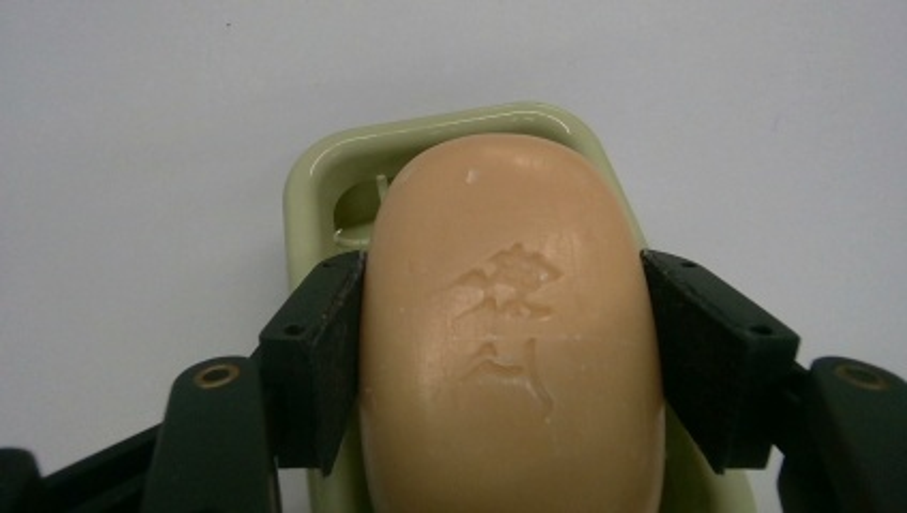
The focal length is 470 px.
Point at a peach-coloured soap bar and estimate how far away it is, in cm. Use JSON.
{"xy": [512, 400], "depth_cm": 7.0}
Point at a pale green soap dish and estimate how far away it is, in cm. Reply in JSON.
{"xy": [345, 172], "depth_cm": 12.4}
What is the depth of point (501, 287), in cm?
7.6
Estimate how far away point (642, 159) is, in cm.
16.0
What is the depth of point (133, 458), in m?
0.062
